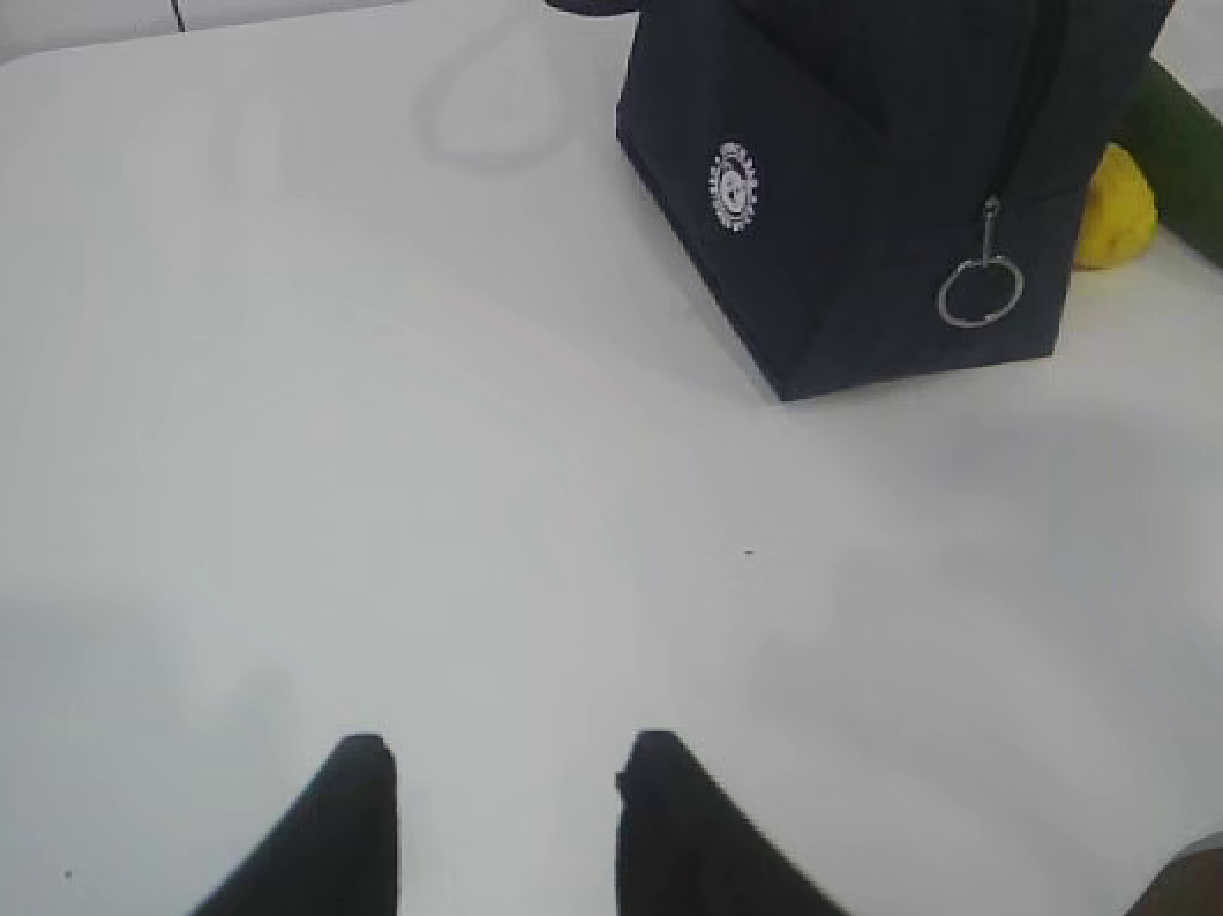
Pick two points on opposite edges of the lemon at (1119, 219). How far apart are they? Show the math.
Actual span ~ 4.0 cm
Opposite edges: (1110, 265), (1132, 157)
Span in the image = sqrt((1132 - 1110)**2 + (265 - 157)**2) = 110 px
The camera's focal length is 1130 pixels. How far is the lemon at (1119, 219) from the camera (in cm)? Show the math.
Depth = focal length * actual span / span in the image = 1130 * 4.0 / 110 = 41.1 cm
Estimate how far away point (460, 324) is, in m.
0.448
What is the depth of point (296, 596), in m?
0.372
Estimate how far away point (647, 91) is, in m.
0.475
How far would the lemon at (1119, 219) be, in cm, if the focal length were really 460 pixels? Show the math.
Depth = focal length * actual span / span in the image = 460 * 4.0 / 110 = 16.7 cm
